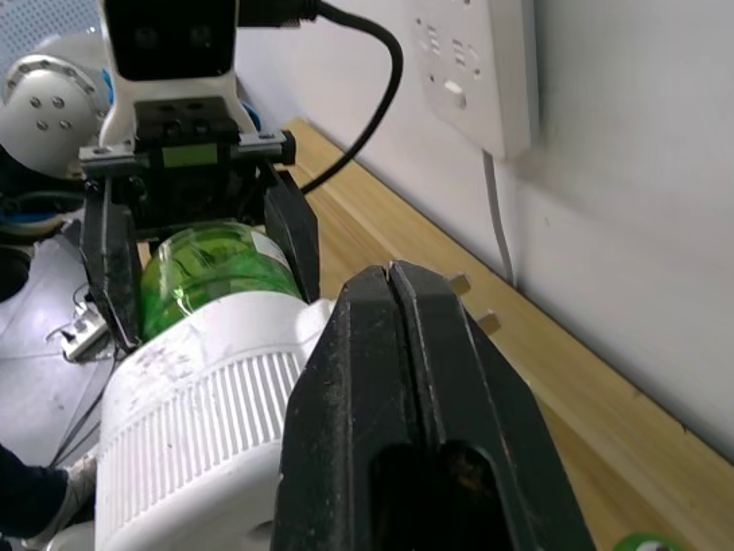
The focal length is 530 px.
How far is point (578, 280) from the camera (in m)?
0.372
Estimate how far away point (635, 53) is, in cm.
22.4
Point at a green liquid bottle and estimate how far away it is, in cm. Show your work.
Position in the image: (187, 274)
Edges: (141, 292), (281, 251)
Span in the image = sqrt((281 - 141)^2 + (292 - 251)^2) = 146 px
True span ≈ 4.2 cm
Distance = focal length * true span / span in the image = 530 * 4.2 / 146 = 15.2 cm
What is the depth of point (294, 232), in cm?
17.9
